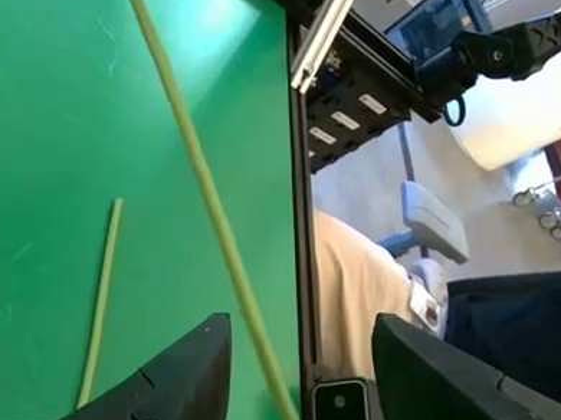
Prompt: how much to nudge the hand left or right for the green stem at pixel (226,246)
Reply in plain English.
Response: The lateral move that lines the hand up with the green stem at pixel (226,246) is 2.5 centimeters left.

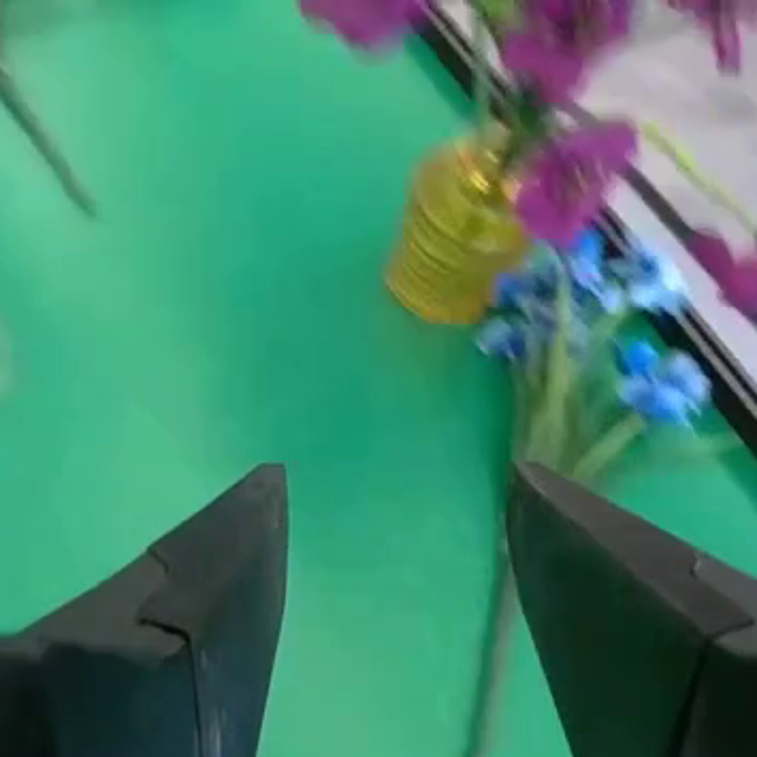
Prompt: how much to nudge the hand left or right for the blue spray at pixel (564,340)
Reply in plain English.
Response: The lateral move that lines the hand up with the blue spray at pixel (564,340) is 11.3 centimeters right.

